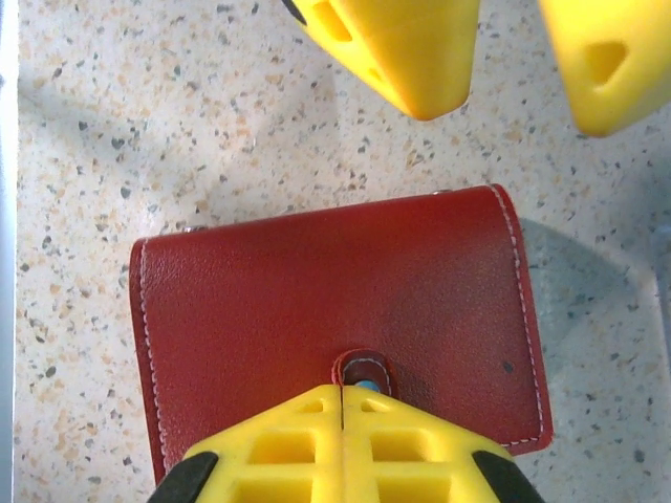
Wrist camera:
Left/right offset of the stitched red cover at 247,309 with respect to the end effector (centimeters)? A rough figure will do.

Should be 2 cm to the left.

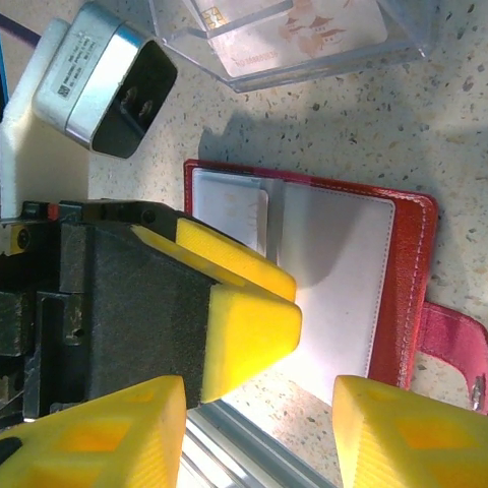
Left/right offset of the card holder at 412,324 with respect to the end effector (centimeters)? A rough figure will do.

Should be 6 cm to the right.

